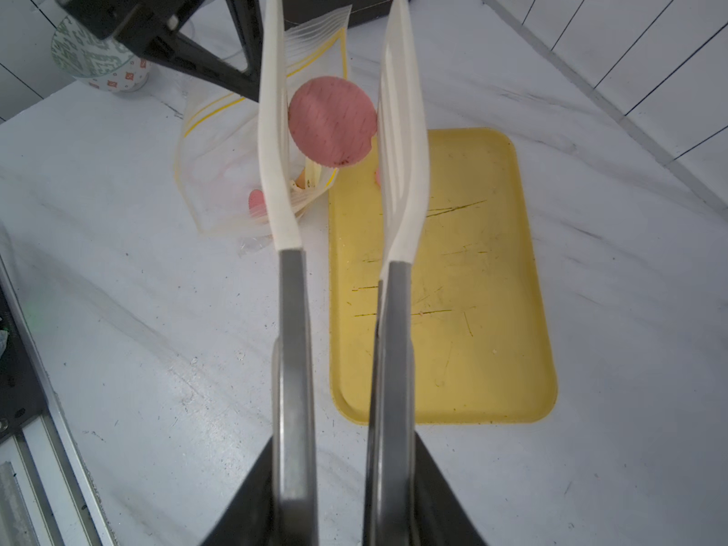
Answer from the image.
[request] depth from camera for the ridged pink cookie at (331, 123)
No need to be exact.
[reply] 13 centimetres.
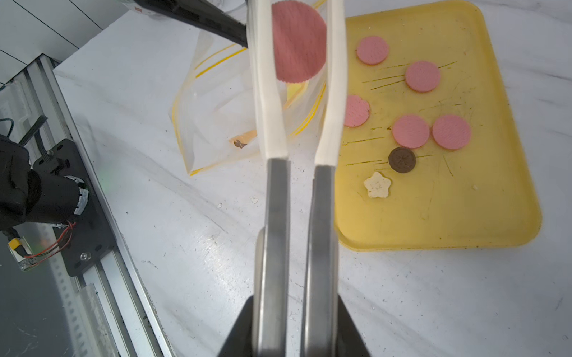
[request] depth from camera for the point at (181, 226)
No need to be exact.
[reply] 33 centimetres.
